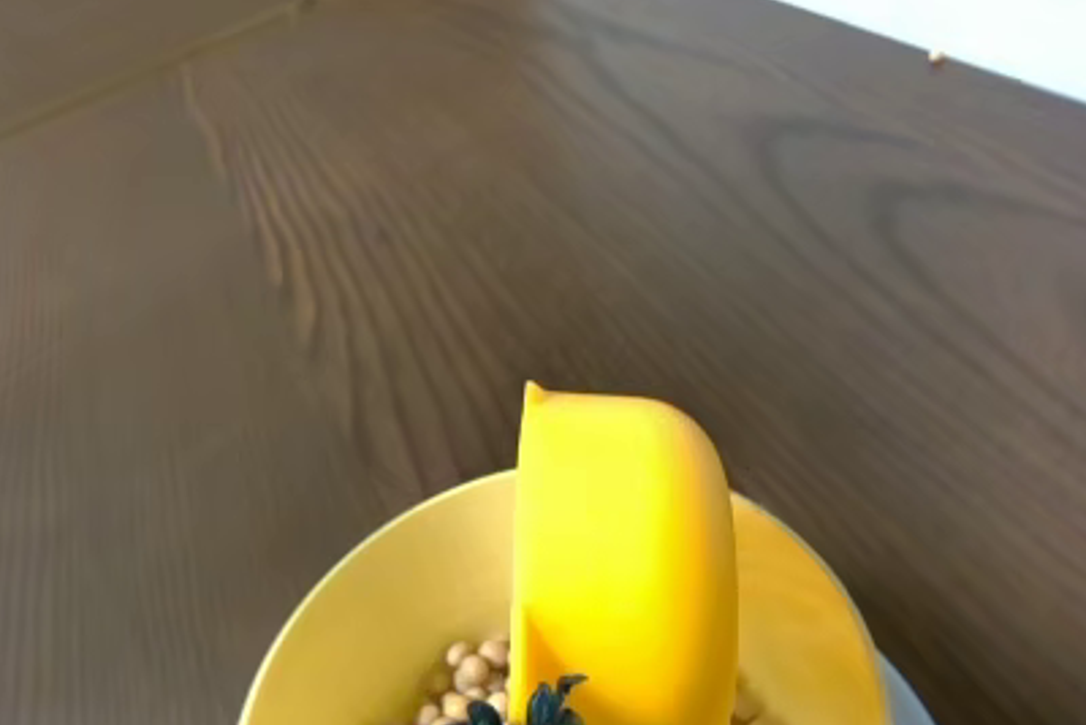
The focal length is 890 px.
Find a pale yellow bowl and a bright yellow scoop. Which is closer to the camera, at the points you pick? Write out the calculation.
Pale yellow bowl: pixel (411, 596), depth ~ 20.5 cm
Bright yellow scoop: pixel (623, 528), depth ~ 11.1 cm
Depths: 11.1 < 20.5
Answer: bright yellow scoop
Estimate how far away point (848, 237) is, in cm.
36.2
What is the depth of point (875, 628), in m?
0.24
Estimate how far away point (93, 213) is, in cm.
58.7
